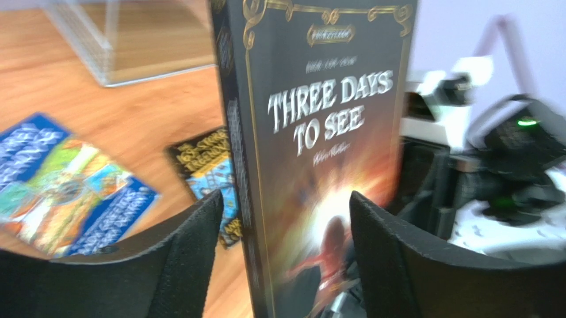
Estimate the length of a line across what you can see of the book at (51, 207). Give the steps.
Physical size ≈ 14.1 cm
Edge pixels: (28, 243), (92, 145)
Size in the image = √((92 − 28)² + (243 − 145)²) = 117 px
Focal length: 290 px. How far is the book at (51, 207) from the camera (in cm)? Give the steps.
Depth = focal length × physical size / size in the image = 290 × 14.1 / 117 = 34.9 cm
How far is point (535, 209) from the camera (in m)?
0.280
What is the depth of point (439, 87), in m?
0.217
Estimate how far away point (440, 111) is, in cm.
22.8
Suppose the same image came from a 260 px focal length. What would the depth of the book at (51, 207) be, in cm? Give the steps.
Depth = focal length × physical size / size in the image = 260 × 14.1 / 117 = 31.3 cm
